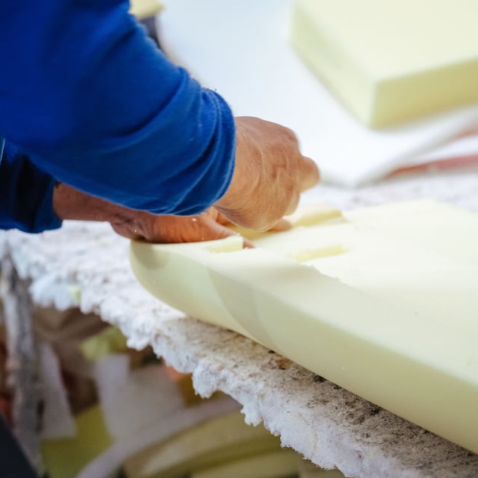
Of pixel (269, 174) and pixel (383, 73), which sits deeper in the scene? Of pixel (269, 174) and pixel (383, 73), the one farther from the camera is pixel (383, 73).
please estimate depth for the yellow foam slab seen at (195, 453)
No need to be exact. The distance from the camera to the yellow foam slab seen at (195, 453) is 1.3 m.
Which has the lower depth value, pixel (347, 118) or pixel (335, 332)? Depth-wise, of pixel (347, 118) and pixel (335, 332), the nearer is pixel (335, 332).
How far is the yellow foam slab seen at (195, 453) away from pixel (347, 118)? No need to be exact. From the yellow foam slab seen at (195, 453) to pixel (347, 118) it is 0.5 m.
I'd like to know the distance between pixel (383, 73) and pixel (335, 332). No need to be exact. The segment joining pixel (383, 73) and pixel (335, 332) has a length of 0.7 m.
